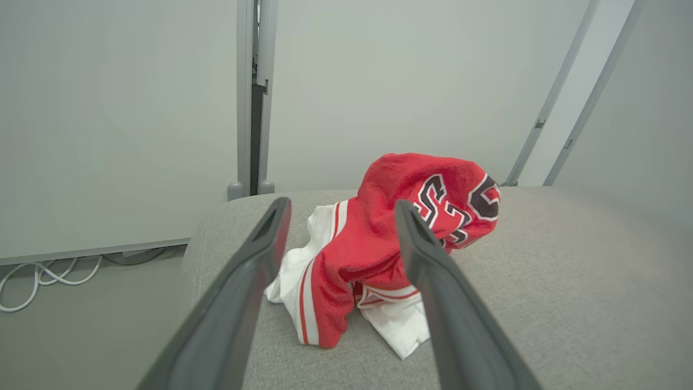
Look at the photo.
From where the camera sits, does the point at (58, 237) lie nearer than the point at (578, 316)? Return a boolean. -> false
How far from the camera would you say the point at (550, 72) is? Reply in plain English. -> The photo places the point at (550, 72) at a depth of 928 mm.
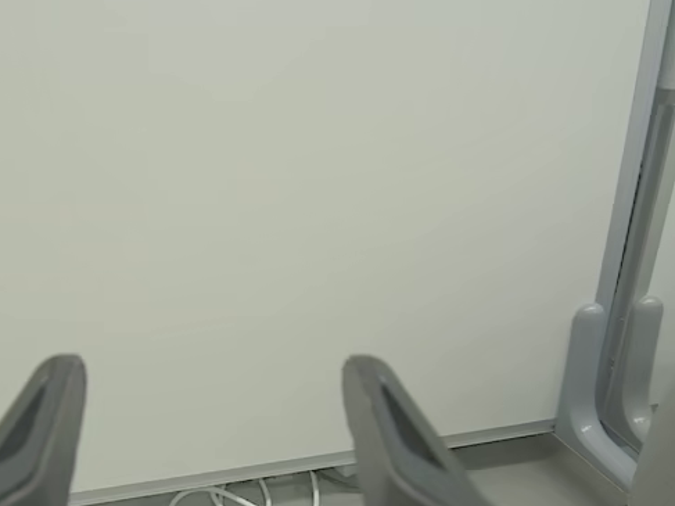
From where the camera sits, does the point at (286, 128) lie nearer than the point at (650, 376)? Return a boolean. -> true
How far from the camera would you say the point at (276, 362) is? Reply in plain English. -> The photo places the point at (276, 362) at a depth of 770 mm.
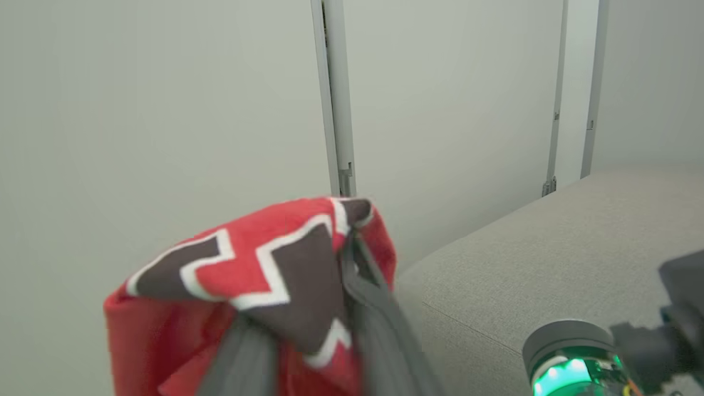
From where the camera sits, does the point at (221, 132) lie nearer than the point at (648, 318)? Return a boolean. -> false
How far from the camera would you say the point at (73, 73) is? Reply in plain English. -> The photo places the point at (73, 73) at a depth of 461 mm.
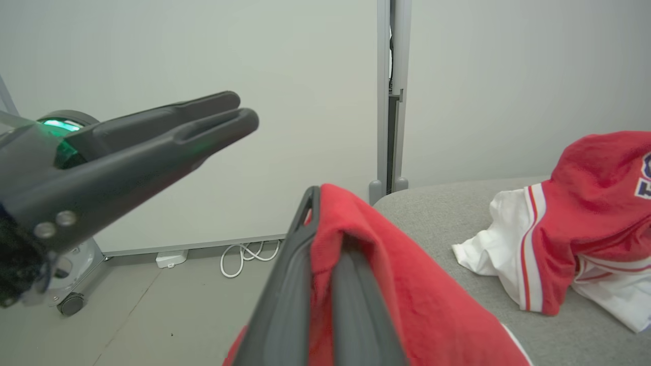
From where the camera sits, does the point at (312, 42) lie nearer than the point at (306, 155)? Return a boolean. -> true
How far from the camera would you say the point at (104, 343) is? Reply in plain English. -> The photo places the point at (104, 343) at a depth of 608 mm.
